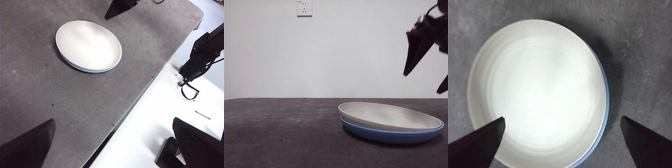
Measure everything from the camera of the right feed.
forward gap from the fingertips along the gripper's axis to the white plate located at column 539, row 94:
0.111 meters.
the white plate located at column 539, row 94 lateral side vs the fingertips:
Left.
